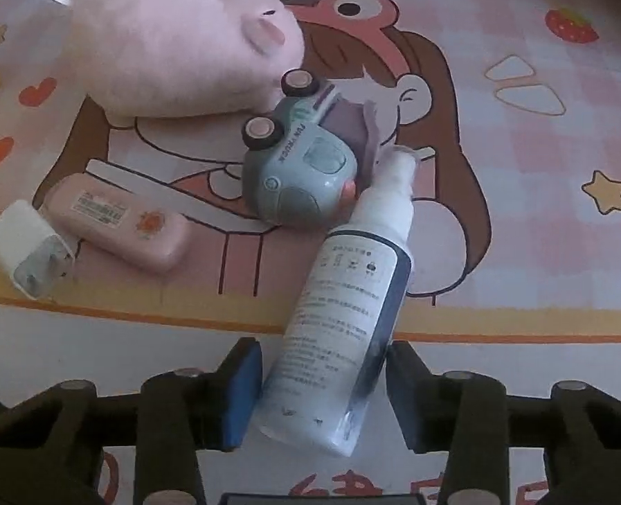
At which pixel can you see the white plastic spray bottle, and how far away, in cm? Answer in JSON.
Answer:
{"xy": [340, 316], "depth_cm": 13.8}

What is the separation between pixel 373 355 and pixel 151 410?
6.9 cm

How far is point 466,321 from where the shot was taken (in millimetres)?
189

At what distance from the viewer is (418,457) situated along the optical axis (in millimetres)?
164

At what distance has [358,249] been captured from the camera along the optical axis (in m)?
0.148

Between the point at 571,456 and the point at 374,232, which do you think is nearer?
the point at 571,456

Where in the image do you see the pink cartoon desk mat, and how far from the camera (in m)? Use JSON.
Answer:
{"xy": [580, 211], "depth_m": 0.212}

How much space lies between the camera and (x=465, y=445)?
0.237ft

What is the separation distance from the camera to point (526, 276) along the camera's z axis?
19.7 cm

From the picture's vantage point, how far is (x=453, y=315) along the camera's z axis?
0.190 meters

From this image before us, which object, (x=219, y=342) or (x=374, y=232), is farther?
(x=219, y=342)

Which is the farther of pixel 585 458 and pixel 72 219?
pixel 72 219

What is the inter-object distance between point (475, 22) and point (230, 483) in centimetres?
28.0

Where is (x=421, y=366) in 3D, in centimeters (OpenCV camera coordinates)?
(2.6, 2.7, 11.6)

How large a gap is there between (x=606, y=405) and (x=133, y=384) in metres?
0.156

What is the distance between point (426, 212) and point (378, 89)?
0.252 ft

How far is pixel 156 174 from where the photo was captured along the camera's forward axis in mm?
228

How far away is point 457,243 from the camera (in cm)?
20.6

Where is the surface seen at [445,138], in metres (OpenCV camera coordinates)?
(0.064, -0.054, 0.234)
